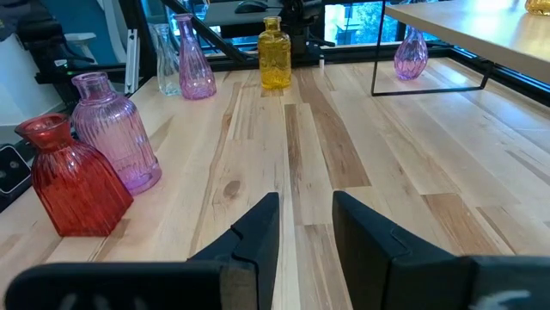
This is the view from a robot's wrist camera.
Question: Lateral shift needed to align the end effector with the ribbed pink vase near (107, 123)? Use a full sentence.
Answer: For the fingers to line up with the ribbed pink vase near (107, 123), the hand should shift 7.1 in left.

Question: How far should I advance the hand so its fingertips are level with the red vase near (84, 196)? Use a full sentence.
Answer: The axial distance from the jaws to the red vase near (84, 196) is 4.9 in.

Question: At what distance from the camera does the ribbed pink vase near (107, 123) appear? Use a full sentence.
Answer: Seen from the camera, the ribbed pink vase near (107, 123) lies at a depth of 10.7 in.

Question: With respect to the gripper, is the red vase near (84, 196) located on the left or on the right? Use a full sentence.
Answer: Relative to the gripper, the red vase near (84, 196) is on the left.

